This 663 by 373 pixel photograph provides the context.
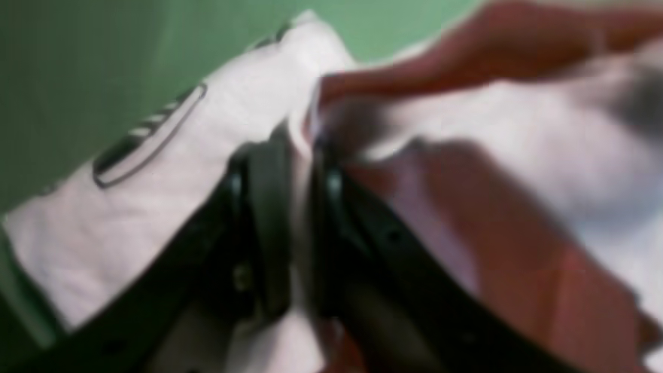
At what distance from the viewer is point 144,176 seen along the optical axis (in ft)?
0.65

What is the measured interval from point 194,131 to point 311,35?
0.08m

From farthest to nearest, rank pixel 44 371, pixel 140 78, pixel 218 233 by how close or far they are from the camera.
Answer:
pixel 140 78 → pixel 218 233 → pixel 44 371

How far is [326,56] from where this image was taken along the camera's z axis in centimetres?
22.4

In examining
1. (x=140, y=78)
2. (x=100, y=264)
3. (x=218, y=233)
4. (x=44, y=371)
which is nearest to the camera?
(x=44, y=371)

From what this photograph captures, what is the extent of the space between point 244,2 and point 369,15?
3.04 inches

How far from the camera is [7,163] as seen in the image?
217 millimetres

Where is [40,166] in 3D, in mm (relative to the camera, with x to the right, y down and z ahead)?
(-163, -11, 218)

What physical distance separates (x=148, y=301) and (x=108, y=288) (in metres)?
0.15

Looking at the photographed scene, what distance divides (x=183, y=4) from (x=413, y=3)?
142mm

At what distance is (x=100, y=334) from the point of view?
0.187ft

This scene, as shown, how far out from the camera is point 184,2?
0.25 meters

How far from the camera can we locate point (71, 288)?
18.7 centimetres

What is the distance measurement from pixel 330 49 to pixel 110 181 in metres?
0.13

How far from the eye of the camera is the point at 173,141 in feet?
0.67

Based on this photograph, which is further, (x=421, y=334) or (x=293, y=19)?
(x=293, y=19)

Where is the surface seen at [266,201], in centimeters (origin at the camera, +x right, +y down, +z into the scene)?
(-1.6, 0.4, 9.7)

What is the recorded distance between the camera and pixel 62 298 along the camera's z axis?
18.6 cm

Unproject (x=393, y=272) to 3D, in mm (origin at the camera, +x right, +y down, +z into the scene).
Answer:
(11, 15, 72)

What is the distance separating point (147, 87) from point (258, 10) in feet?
0.27

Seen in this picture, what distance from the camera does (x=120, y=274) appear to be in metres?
0.19

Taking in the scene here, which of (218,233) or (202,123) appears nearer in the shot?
(218,233)

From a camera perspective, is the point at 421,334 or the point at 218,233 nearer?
the point at 421,334
